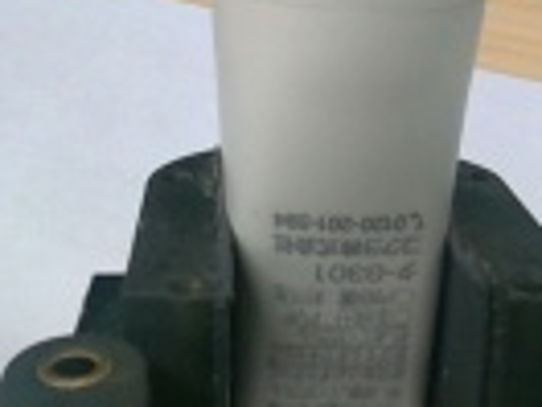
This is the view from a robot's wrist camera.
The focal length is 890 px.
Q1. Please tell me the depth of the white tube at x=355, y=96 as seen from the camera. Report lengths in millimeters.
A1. 73 mm.

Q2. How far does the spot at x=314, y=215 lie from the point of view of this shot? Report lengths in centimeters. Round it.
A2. 8 cm.

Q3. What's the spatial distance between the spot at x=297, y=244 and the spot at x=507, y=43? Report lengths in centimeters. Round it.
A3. 36 cm.

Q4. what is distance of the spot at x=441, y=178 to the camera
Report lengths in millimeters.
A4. 80 mm.

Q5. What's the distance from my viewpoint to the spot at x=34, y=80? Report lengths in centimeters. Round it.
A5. 42 cm.

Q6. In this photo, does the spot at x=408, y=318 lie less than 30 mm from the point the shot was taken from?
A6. No.

